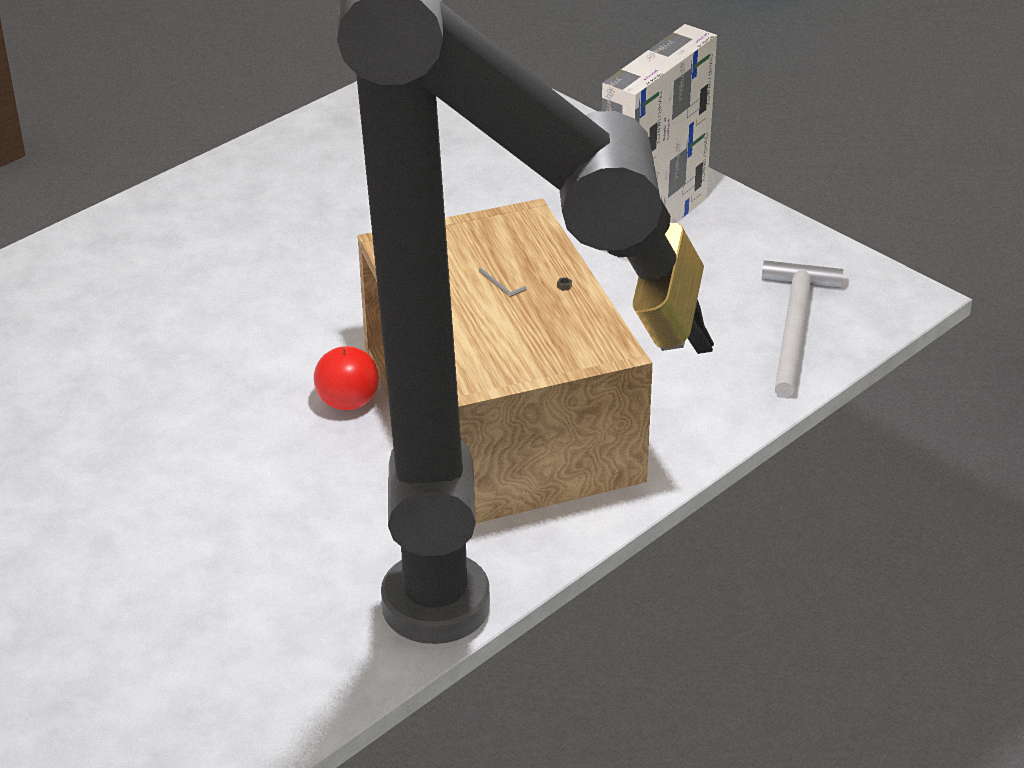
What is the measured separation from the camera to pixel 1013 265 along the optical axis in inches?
165.06

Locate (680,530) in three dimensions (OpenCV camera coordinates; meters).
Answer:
(0.300, 0.261, 3.558)

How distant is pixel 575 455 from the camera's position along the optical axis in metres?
2.39

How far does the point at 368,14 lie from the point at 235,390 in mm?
935

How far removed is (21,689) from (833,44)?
3269 millimetres

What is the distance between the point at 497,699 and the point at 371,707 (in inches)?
43.14

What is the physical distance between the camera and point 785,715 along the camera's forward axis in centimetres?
321.4

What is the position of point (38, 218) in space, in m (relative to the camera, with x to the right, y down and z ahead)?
(-1.030, -0.360, 4.352)

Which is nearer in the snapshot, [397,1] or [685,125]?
[397,1]

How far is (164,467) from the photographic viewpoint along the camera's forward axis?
2.48m

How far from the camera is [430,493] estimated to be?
6.929 feet

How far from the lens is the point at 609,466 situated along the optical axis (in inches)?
95.19

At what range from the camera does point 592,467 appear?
240.9 cm

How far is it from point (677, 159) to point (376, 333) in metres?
0.52

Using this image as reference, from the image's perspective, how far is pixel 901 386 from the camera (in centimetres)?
387.6

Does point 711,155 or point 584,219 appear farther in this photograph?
point 711,155

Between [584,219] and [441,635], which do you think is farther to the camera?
[441,635]
